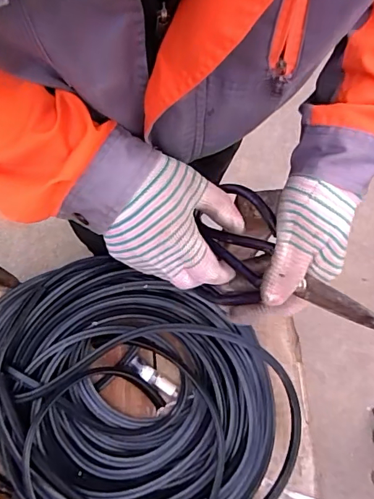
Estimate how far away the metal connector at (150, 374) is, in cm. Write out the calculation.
Edges: (130, 361), (177, 395)
Actual span: about 13.1 cm
Span in pixels = sqrt((177 - 130)^2 + (395 - 361)^2) = 58 px
Focal length: about 450 px
Distance from the camera = focal length * actual span / span in pixels = 450 * 13.1 / 58 = 101.6 cm
